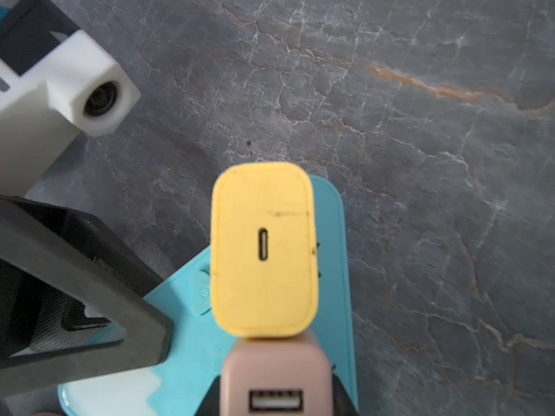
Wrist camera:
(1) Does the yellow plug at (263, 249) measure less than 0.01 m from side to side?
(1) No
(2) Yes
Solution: 1
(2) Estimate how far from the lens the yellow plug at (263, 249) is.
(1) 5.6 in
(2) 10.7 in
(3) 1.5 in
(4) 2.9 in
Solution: 4
